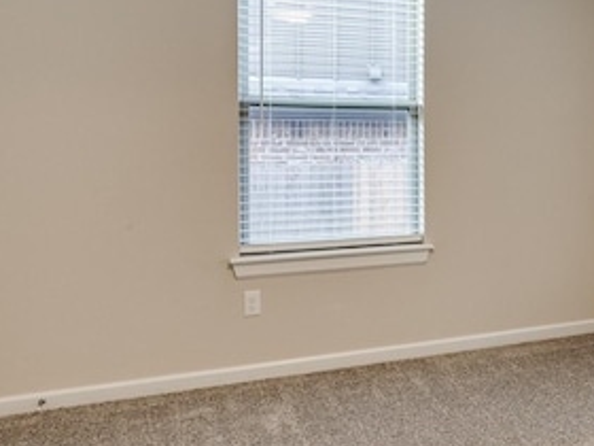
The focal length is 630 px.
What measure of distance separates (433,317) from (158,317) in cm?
140

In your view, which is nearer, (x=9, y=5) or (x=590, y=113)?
(x=9, y=5)

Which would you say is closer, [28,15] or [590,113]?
[28,15]

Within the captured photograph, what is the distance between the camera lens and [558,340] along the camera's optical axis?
3.58 meters

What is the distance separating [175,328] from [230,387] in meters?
0.39

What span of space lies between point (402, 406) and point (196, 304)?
1.08m

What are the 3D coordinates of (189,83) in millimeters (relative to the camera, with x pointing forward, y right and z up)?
(3050, -483, 662)

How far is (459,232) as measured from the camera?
11.2 ft

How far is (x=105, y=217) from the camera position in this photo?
121 inches

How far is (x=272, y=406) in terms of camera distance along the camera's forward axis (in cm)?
299

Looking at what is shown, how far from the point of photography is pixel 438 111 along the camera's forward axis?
331cm

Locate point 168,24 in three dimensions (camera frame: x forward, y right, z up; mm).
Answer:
(2995, -576, 927)

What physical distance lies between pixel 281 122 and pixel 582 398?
1.94 metres

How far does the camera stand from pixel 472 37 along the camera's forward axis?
3.30 metres

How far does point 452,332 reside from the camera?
349cm

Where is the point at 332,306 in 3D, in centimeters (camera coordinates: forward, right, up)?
(333, 20, -42)

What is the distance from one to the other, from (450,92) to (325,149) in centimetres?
76

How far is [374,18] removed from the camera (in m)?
3.21

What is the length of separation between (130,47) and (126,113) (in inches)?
11.7

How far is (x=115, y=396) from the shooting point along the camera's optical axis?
317 centimetres
